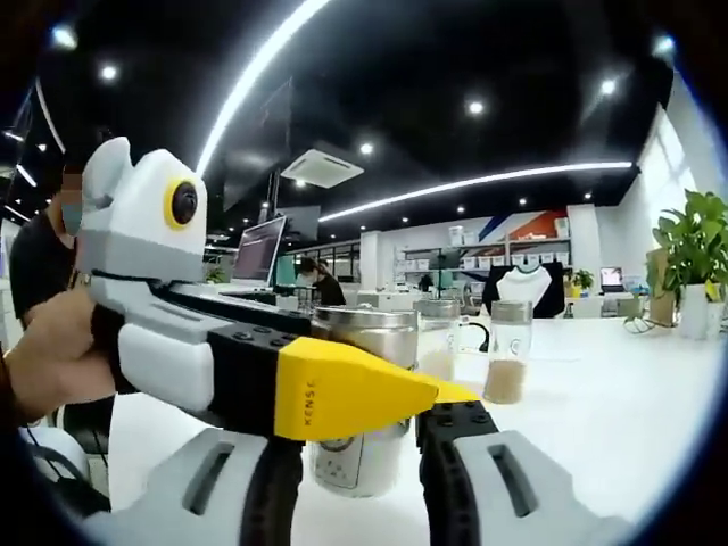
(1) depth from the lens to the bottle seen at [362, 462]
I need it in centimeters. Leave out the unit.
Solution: 7.4
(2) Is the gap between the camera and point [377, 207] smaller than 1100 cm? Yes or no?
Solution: Yes
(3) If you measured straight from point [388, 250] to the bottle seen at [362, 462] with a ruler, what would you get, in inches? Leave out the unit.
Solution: 228.4
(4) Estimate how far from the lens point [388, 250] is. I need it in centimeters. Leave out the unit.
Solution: 580.4
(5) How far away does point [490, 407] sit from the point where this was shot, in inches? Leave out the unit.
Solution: 8.4
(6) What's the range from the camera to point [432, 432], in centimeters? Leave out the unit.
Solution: 6.5
